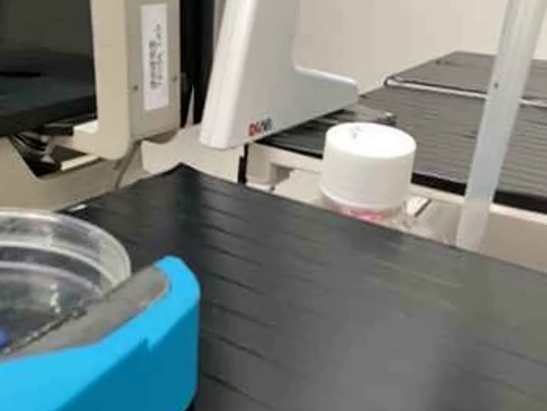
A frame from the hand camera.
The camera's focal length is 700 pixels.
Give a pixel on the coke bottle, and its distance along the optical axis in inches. The camera can't see the coke bottle from here.
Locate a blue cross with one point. I don't see the blue cross anywhere in the frame.
Under 6.6 inches from the camera, the white-capped bottle? Return a boolean. False
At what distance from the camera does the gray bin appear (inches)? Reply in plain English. I don't see the gray bin anywhere in the frame.
how far away is the spot at 539,249 from the camera in this shot
[inches] Reply in plain English. Somewhere near 14.5 inches.
